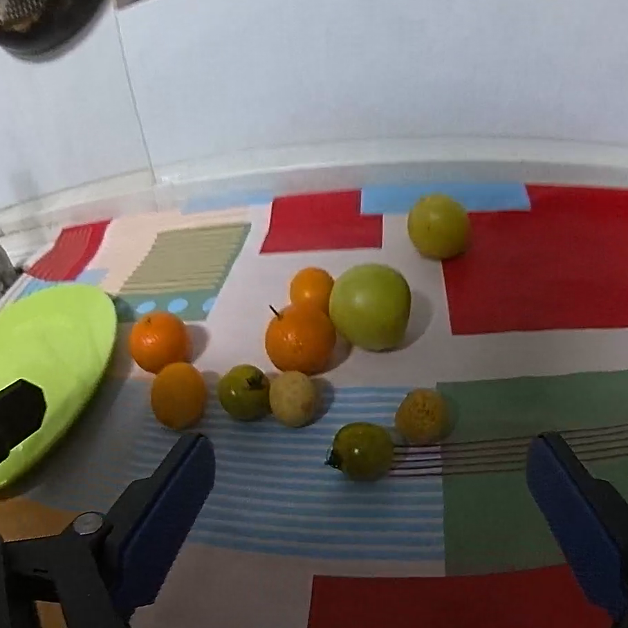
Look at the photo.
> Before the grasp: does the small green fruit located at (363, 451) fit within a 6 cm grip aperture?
yes
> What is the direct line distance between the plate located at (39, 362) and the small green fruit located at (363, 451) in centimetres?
27.2 cm
